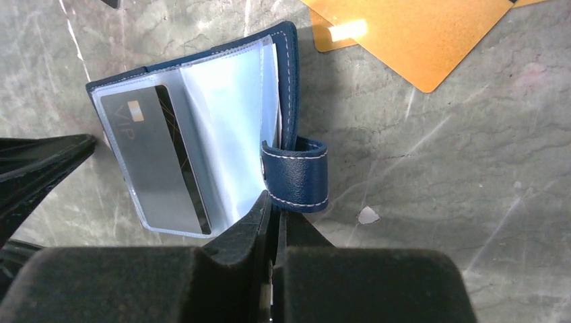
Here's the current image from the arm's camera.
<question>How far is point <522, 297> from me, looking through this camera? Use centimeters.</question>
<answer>Along the camera's viewing axis, point <522, 297> is 12.1 cm out.</answer>
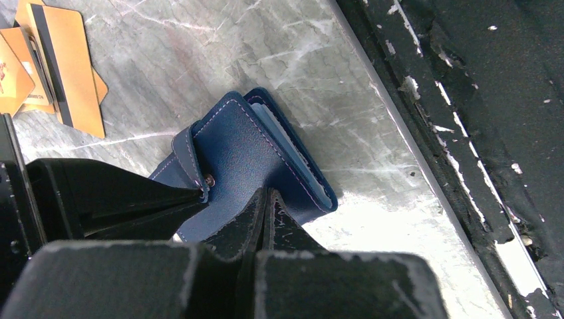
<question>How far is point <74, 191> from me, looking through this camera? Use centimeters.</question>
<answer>Along the camera's viewing axis, point <74, 191> is 9.6 cm out.</answer>
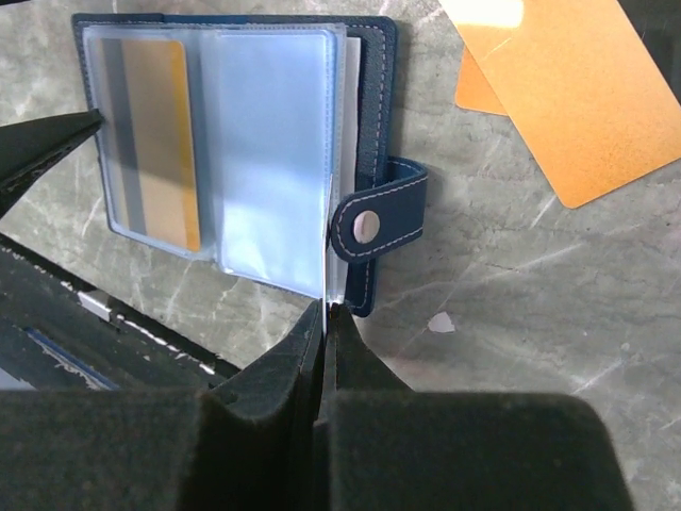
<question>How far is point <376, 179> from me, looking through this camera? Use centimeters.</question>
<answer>Along the camera's viewing axis, point <376, 179> is 15.5 cm out.</answer>
